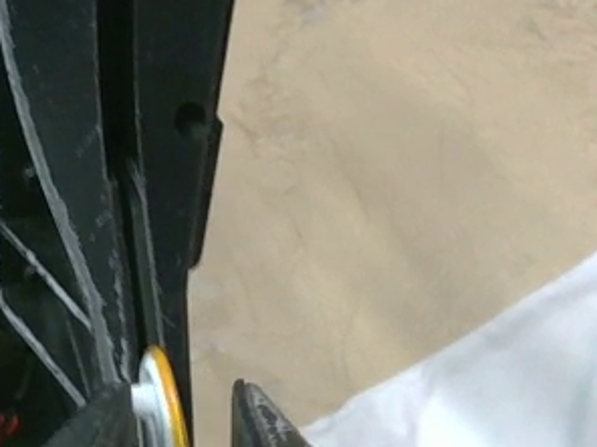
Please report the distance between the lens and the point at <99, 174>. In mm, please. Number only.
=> 168
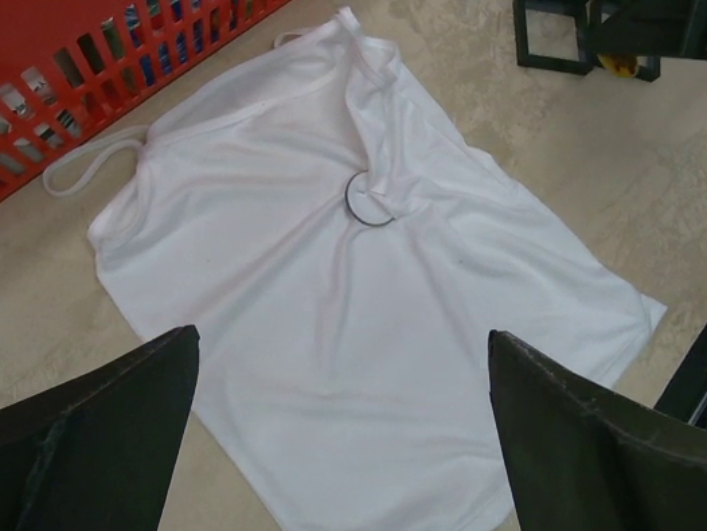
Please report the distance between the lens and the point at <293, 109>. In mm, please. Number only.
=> 403
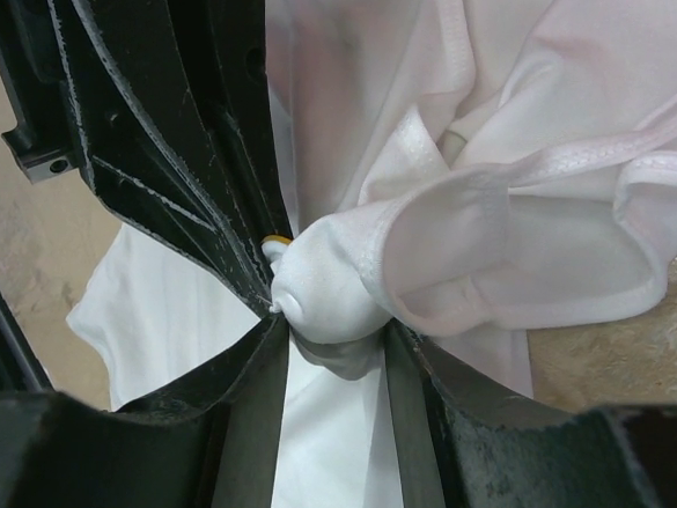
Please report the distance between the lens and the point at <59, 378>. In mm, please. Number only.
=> 342
